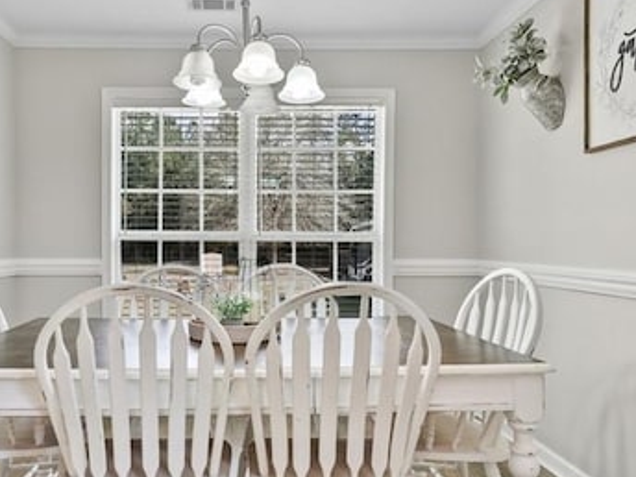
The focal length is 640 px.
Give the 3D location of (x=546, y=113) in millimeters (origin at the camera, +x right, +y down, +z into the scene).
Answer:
(1014, -559, 3024)

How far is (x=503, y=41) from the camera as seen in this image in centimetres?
369

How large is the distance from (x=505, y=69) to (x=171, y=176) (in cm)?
203

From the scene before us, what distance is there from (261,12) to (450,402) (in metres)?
2.51

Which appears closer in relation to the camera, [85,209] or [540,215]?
[540,215]

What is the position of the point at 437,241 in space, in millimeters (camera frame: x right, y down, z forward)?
(723, 20, 4062)

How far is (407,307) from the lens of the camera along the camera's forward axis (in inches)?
59.0

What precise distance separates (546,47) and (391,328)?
212 cm

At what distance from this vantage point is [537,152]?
3.27 m

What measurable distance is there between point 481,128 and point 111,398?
3.10 metres

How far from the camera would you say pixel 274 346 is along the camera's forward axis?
149 centimetres

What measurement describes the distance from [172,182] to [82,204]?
22.7 inches

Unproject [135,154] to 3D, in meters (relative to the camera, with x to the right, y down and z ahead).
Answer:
(-1.15, -0.53, 3.94)

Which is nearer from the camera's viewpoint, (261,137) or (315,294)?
(315,294)

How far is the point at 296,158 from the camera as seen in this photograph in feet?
13.3

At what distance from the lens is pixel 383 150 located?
405 centimetres

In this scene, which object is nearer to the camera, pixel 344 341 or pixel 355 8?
pixel 344 341

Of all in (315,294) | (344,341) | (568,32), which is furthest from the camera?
(568,32)

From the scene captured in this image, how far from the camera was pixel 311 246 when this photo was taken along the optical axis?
13.3 feet

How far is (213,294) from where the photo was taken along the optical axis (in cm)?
226

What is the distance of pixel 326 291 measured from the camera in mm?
1519

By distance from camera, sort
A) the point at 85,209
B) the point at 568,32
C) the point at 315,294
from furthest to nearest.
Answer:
the point at 85,209
the point at 568,32
the point at 315,294

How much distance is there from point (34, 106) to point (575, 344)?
3250 mm
